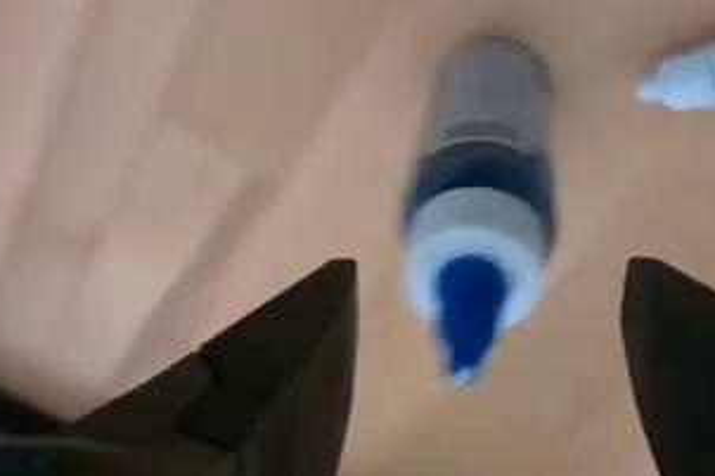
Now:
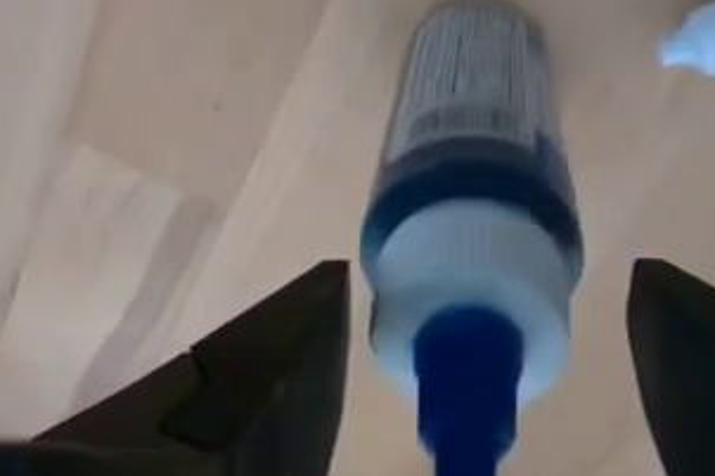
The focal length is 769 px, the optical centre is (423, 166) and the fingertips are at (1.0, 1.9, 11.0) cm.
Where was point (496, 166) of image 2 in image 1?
[503, 166]
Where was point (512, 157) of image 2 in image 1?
[515, 161]
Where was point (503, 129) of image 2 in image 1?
[509, 139]
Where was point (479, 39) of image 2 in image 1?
[496, 69]
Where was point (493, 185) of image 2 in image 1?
[499, 178]
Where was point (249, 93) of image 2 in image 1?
[309, 95]
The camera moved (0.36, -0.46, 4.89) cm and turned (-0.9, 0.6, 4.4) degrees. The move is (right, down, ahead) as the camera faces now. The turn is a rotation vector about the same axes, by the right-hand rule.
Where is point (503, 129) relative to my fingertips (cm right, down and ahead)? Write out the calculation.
Match in image 1: (509, 139)
Lens distortion: small, but there's too little parallax to triangulate reliably
Estimated depth ≈ 11.8 cm
Right of the camera = (x - centre x) * depth / focal length = (503 - 423) * 11.8 / 769 = 1.2 cm
Down from the camera = (y - centre y) * depth / focal length = (129 - 166) * 11.8 / 769 = -0.6 cm
Offset = (right, down, depth) - fingertips = (1.2, -0.6, 11.8) - (1.0, 1.9, 11.0) = (0.2, -2.5, 0.8) cm
Between the fingers? no
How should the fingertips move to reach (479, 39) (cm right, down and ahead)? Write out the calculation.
Match in image 1: (496, 69)
Lens distortion: small
Without the rotation = (496, 69) rotated by (0.9, -0.6, -4.4) degrees = (480, 52)
Shift in y = 52 - 39 = 13 px
Pixels from centre = 52 - 166 = -114 px
Depth = (focal length * move down - pixels from centre * move ahead) / shift = (769 * (-0.46) - (-114) * 4.89) / 13 = (-353.74 - (-557.46)) / 13 = 203.72 / 13 = 15.7 cm
Right of the camera = (x - centre x) * depth / focal length = (479 - 423) * 15.7 / 769 = 1.1 cm
Down from the camera = (y - centre y) * depth / focal length = (39 - 166) * 15.7 / 769 = -2.6 cm
Offset = (right, down, depth) - fingertips = (1.1, -2.6, 15.7) - (1.0, 1.9, 11.0) = (0.1, -4.5, 4.7) cm
Between the fingers? no
